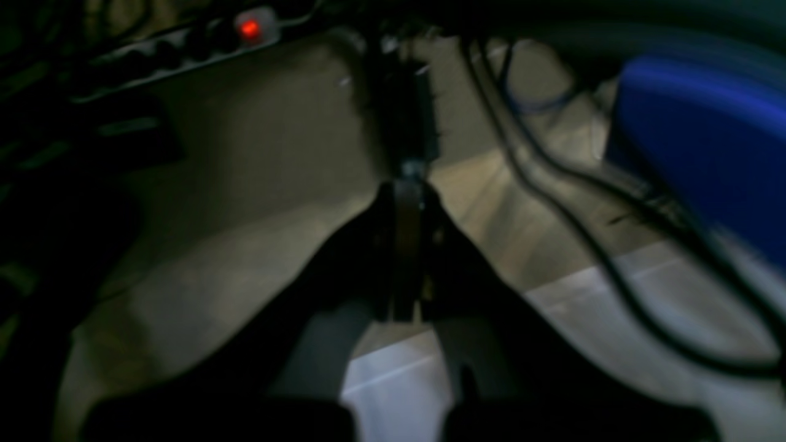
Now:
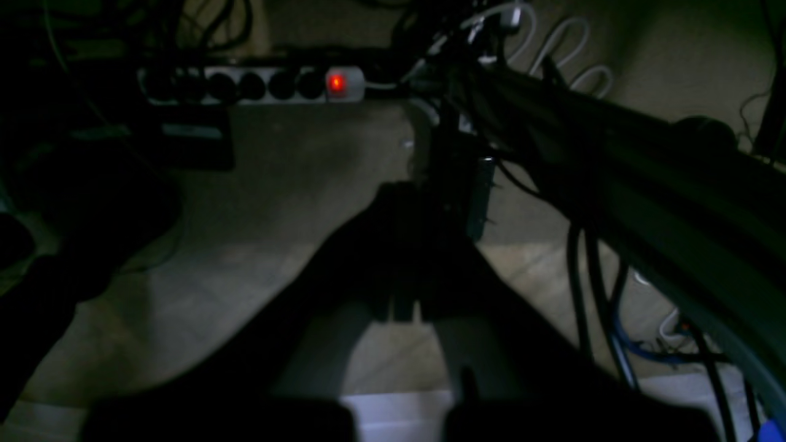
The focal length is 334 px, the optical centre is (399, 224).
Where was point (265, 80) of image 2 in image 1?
[177, 44]
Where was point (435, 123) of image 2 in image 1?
[360, 50]
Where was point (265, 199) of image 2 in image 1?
[225, 180]
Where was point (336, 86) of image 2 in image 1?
[250, 32]
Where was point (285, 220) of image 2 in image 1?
[252, 195]
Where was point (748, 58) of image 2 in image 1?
out of view
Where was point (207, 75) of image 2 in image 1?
[119, 55]
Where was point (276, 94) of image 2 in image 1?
[194, 58]
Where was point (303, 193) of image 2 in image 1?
[259, 163]
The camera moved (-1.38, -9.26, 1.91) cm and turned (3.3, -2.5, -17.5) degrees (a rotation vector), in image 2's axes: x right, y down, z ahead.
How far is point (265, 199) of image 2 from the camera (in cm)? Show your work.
In image 1: (225, 180)
Lens distortion: small
With the camera's turn undone = (225, 180) rotated by (-3.3, 2.5, 17.5) degrees = (262, 153)
Disparity in y = 153 - 199 = -46 px
Pixels from centre = 153 - 224 = -71 px
Depth = (focal length × move down - pixels from centre × move ahead) / disparity = (334 × (-9.26) - (-71) × 1.91) / (-46) = (-3092.84 - (-135.61)) / (-46) = -2957.23 / (-46) = 64.3 cm
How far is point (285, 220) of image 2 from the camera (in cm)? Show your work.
In image 1: (252, 195)
Lens distortion: small
With the camera's turn undone = (252, 195) rotated by (-3.3, 2.5, 17.5) degrees = (282, 175)
Disparity in y = 175 - 220 = -45 px
Pixels from centre = 175 - 224 = -49 px
Depth = (focal length × move down - pixels from centre × move ahead) / disparity = (334 × (-9.26) - (-49) × 1.91) / (-45) = (-3092.84 - (-93.59)) / (-45) = -2999.25 / (-45) = 66.7 cm
